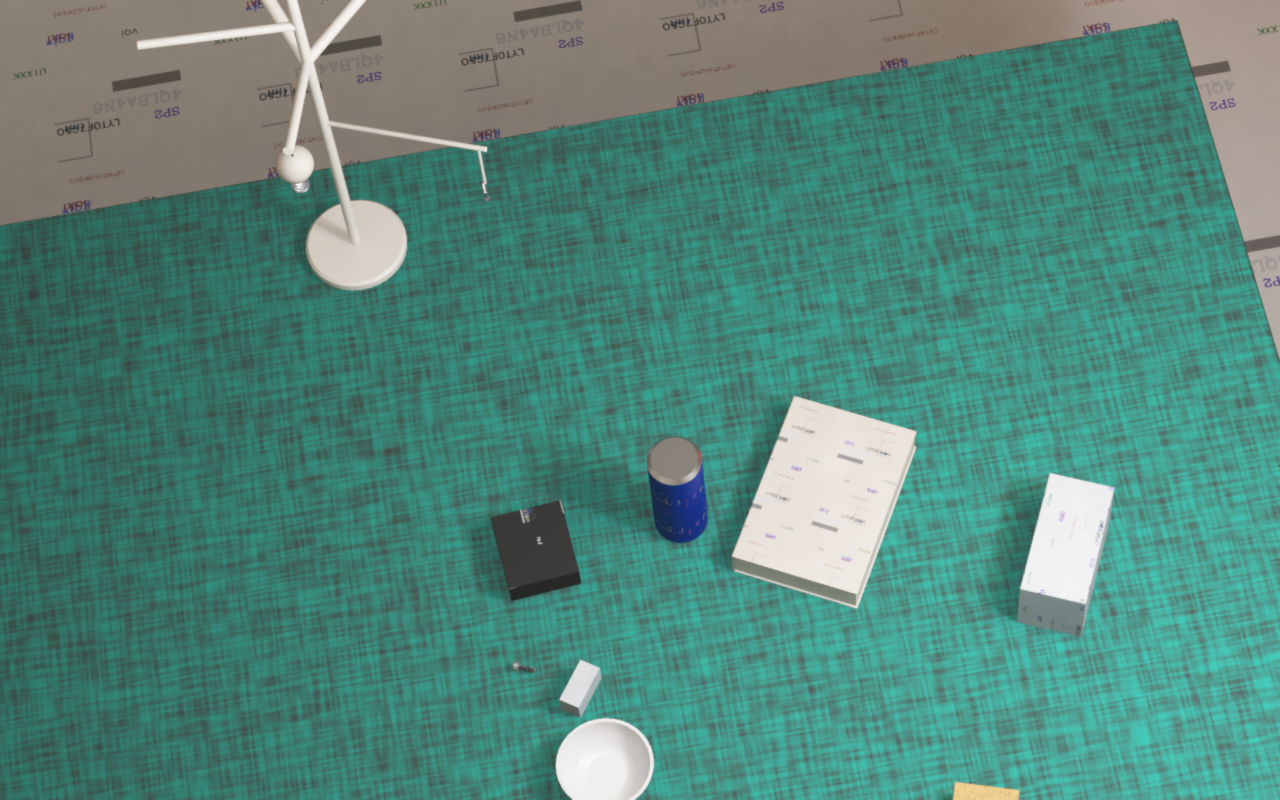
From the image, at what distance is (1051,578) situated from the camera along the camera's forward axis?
3.091 meters

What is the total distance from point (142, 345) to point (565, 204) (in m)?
0.462

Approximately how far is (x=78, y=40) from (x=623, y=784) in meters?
1.674

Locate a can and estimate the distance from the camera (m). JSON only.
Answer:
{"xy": [677, 489], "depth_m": 3.112}

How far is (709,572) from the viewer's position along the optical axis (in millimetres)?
3202

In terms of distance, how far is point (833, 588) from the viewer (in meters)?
3.157

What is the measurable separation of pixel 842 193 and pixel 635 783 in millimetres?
689

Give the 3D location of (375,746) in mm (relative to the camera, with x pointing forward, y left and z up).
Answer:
(3136, 254, -332)

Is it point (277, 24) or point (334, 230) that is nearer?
point (277, 24)

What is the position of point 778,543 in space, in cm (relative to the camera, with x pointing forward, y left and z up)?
(317.5, -13.5, -13.9)

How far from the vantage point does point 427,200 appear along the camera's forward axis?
3429 millimetres

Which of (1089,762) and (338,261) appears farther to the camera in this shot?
(338,261)

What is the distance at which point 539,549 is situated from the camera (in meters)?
3.193

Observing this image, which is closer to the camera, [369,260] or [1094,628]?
[1094,628]

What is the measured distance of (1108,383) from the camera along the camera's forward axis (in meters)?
3.274

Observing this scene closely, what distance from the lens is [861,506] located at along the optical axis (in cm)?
318.8

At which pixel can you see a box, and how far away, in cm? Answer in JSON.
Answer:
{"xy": [536, 550], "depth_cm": 319.3}

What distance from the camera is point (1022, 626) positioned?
3.153 m

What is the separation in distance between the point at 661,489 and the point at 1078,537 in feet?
1.310
